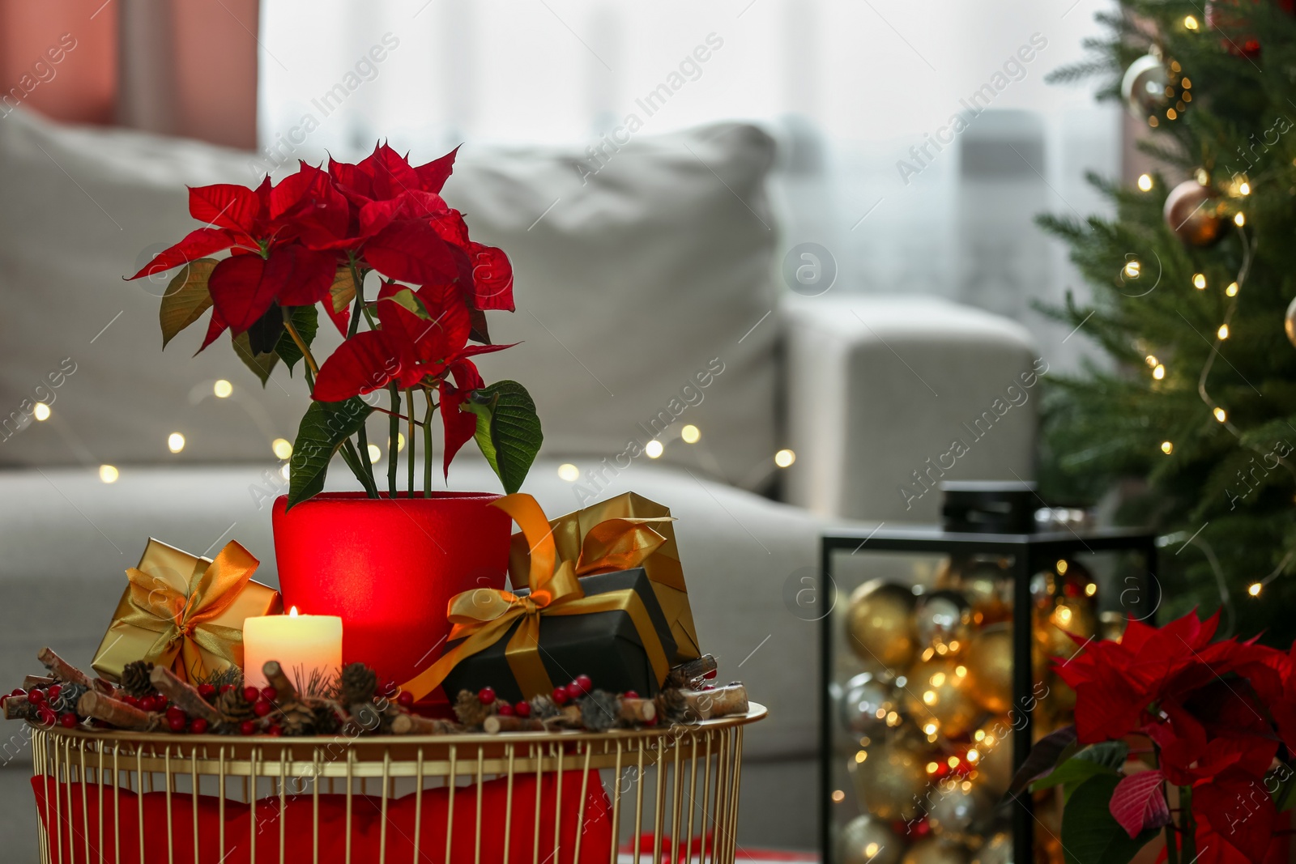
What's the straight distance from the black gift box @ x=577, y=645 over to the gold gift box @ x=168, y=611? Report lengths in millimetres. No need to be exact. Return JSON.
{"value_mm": 283}
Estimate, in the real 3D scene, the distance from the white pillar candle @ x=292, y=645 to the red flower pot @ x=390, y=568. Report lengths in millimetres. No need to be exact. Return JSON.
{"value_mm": 90}
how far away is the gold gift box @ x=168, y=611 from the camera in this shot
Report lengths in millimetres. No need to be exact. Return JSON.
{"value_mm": 1165}
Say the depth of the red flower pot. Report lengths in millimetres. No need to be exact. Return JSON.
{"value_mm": 1120}
